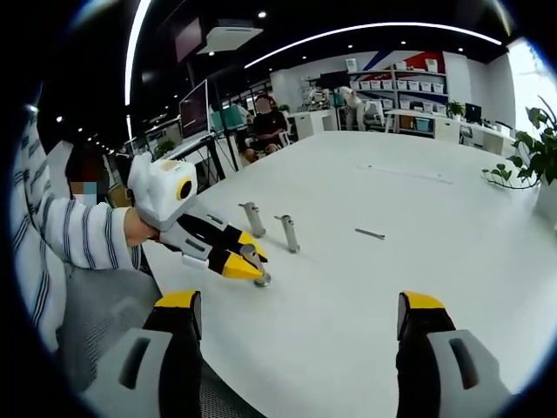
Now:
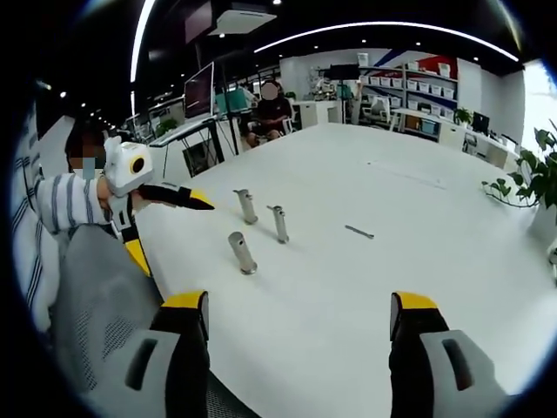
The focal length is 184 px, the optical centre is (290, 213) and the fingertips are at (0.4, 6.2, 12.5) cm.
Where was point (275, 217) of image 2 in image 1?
[284, 226]
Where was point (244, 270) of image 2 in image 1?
[258, 283]
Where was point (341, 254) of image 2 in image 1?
[353, 258]
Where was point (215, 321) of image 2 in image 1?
[231, 336]
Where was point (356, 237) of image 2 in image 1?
[366, 240]
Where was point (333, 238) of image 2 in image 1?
[344, 243]
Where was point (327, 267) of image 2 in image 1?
[341, 272]
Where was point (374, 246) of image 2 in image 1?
[384, 248]
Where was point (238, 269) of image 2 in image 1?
[252, 282]
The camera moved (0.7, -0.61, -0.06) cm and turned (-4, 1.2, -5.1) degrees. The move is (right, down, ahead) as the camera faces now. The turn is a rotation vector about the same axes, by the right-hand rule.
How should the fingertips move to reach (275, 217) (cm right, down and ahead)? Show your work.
Same point in image 1: (284, 226)
Lens distortion: small
With the camera's turn undone = (284, 226) rotated by (4, -1.2, 5.1) degrees = (280, 212)
Parallax in x = 280 - 275 = 5 px, too small to triangulate
Depth by eye ≈ 26.5 cm
Right of the camera = (x - centre x) · depth / focal length = (275 - 290) · 26.5 / 184 = -2.2 cm
Down from the camera = (y - centre y) · depth / focal length = (217 - 213) · 26.5 / 184 = 0.6 cm
Offset = (right, down, depth) - fingertips = (-2.2, 0.6, 26.5) - (0.4, 6.2, 12.5) = (-2.6, -5.6, 14.0) cm
Between the fingers? no
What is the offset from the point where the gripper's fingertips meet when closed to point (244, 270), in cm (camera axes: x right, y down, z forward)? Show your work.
Same point in image 1: (258, 283)
Lens distortion: small
With the camera's turn undone = (258, 283) rotated by (4, -1.2, 5.1) degrees = (249, 266)
Parallax in x = 249 - 244 = 5 px, too small to triangulate
Depth by eye ≈ 24.6 cm
Right of the camera ≈ -6.4 cm
Down from the camera ≈ 8.1 cm
Offset = (right, down, depth) - fingertips = (-6.4, 8.1, 24.6) - (0.4, 6.2, 12.5) = (-6.8, 1.9, 12.1) cm
Between the fingers? no
